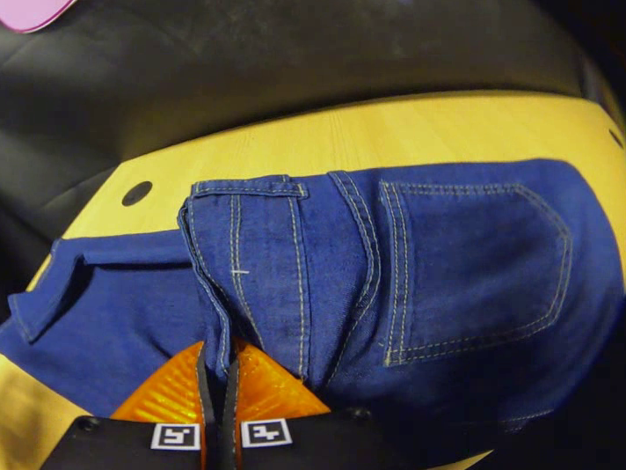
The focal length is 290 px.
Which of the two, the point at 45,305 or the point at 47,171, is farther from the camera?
the point at 47,171

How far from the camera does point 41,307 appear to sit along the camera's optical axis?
139 millimetres

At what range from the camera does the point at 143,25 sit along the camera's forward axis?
17.6cm

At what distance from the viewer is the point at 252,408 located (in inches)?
3.08

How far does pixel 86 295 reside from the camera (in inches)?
6.27

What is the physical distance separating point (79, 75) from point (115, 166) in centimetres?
19.5

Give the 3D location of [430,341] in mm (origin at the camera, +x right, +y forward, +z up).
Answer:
(61, 119, -56)

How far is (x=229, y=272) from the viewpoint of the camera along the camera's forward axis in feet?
0.423

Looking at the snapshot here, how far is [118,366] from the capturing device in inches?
4.80

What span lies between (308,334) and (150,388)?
2.75 inches

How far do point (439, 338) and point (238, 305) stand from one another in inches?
3.95

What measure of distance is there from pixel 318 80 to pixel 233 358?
305 millimetres

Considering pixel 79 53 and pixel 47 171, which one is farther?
pixel 47 171

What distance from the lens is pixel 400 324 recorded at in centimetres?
12.5

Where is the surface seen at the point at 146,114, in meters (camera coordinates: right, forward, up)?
(-0.201, 0.281, 0.178)

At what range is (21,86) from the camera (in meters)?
0.176

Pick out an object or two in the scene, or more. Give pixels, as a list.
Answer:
- back pocket [471, 261]

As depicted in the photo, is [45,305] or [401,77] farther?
[401,77]
